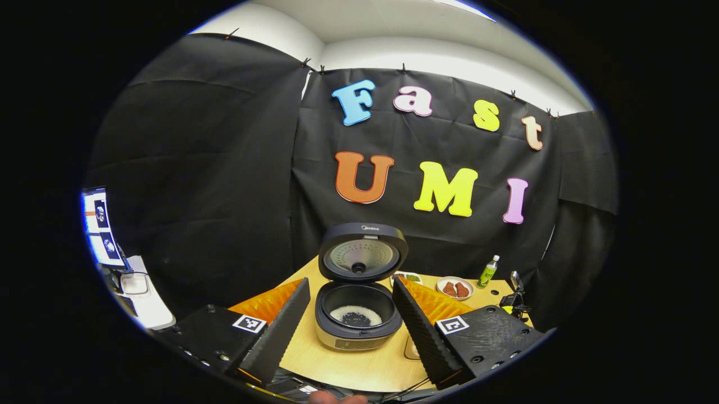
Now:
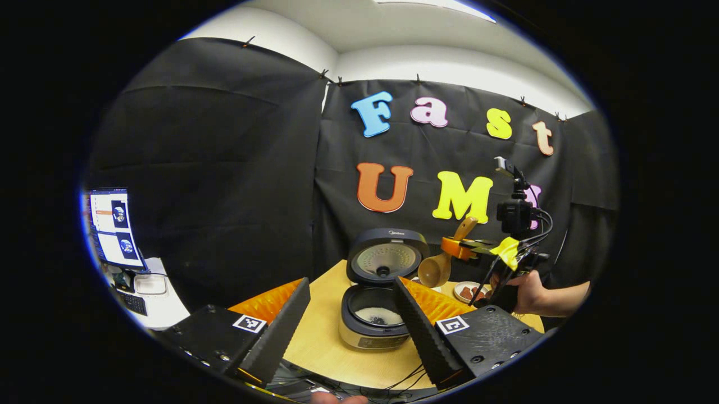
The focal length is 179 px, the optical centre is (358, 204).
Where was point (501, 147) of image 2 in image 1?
[488, 139]
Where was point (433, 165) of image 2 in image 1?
[416, 155]
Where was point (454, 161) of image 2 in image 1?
[437, 151]
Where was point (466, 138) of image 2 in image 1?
[451, 129]
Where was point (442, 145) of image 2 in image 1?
[426, 135]
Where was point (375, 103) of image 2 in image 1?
[357, 91]
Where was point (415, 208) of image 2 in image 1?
[395, 199]
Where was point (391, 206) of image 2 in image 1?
[371, 197]
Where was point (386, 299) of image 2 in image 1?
[364, 297]
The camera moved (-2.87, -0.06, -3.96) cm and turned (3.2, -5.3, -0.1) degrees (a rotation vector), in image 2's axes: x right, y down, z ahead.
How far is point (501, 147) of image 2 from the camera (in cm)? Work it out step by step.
Match in image 1: (488, 139)
Lens distortion: too large to triangulate
Depth ≈ 71.6 cm
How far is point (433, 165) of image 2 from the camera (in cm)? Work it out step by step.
Match in image 1: (416, 155)
Lens distortion: too large to triangulate
Depth ≈ 87.7 cm
